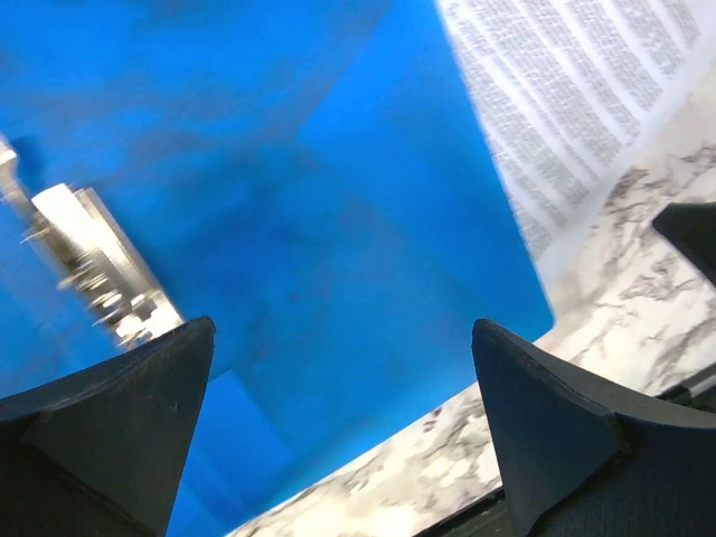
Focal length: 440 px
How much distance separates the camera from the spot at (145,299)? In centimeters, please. 22.2 cm.
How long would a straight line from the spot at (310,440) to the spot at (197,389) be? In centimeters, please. 16.1 cm.
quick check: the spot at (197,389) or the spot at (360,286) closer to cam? The spot at (197,389).
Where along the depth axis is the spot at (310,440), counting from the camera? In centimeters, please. 27.7 cm.
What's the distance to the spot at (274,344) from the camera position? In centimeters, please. 25.6 cm.
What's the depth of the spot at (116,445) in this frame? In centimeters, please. 9.0 cm.
